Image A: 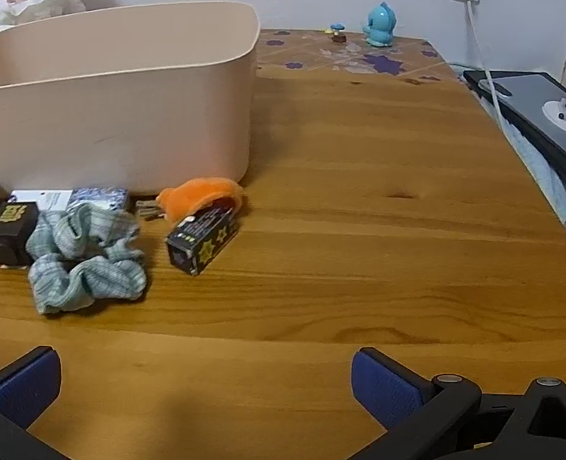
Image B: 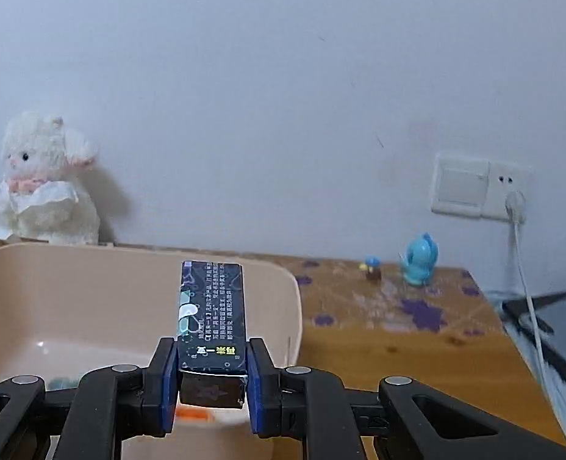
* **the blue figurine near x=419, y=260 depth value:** 61.2 centimetres
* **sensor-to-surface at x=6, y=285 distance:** 38.5 centimetres
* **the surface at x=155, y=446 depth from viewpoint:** 21.3 centimetres
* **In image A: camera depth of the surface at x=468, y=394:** 8.7 centimetres
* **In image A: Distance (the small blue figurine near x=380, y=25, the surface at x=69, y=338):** 61.8 centimetres
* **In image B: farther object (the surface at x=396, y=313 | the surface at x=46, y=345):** the surface at x=396, y=313
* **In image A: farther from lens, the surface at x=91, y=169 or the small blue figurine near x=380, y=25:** the small blue figurine near x=380, y=25
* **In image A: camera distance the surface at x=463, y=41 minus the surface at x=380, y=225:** 38.6 centimetres
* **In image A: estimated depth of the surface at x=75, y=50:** 45.8 centimetres
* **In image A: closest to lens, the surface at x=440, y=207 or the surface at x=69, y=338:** the surface at x=69, y=338
